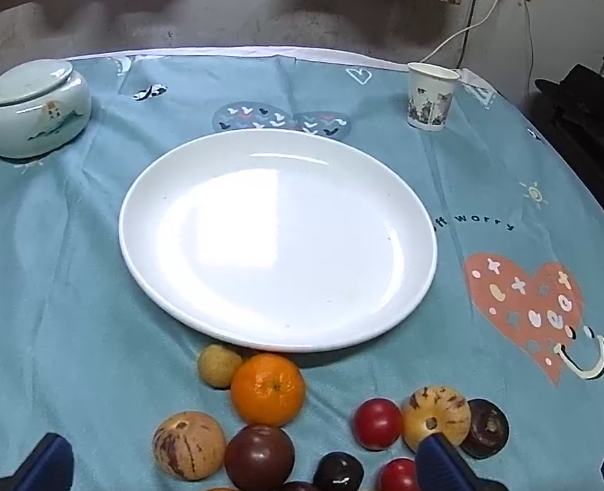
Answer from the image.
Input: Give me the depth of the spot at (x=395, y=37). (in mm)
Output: ~1120 mm
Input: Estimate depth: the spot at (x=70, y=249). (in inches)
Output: ~12.4 in
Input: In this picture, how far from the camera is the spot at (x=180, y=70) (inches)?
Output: ~22.5 in
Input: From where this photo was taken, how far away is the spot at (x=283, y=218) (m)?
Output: ~0.371 m
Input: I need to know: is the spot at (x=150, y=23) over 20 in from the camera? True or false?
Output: True
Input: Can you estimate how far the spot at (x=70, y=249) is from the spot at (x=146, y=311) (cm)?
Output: ~9.5 cm
